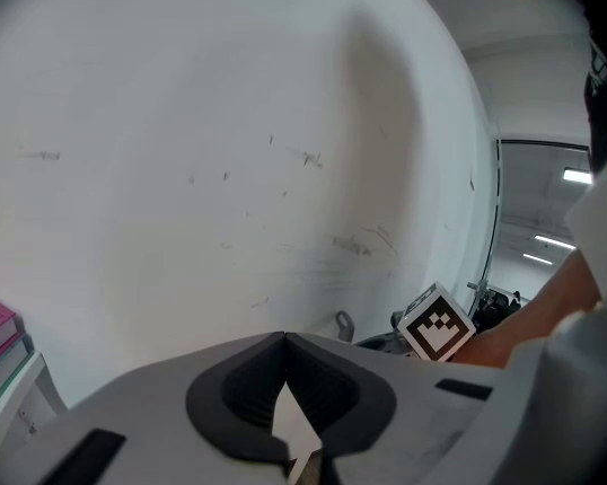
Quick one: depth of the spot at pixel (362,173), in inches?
About 8.9 in
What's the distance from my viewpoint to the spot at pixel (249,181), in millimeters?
About 155 mm
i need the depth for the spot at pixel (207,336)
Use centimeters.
About 16.1 cm
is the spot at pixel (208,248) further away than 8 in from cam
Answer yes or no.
No
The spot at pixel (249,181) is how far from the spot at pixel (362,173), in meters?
About 0.155 m
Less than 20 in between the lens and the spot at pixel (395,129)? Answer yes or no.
Yes
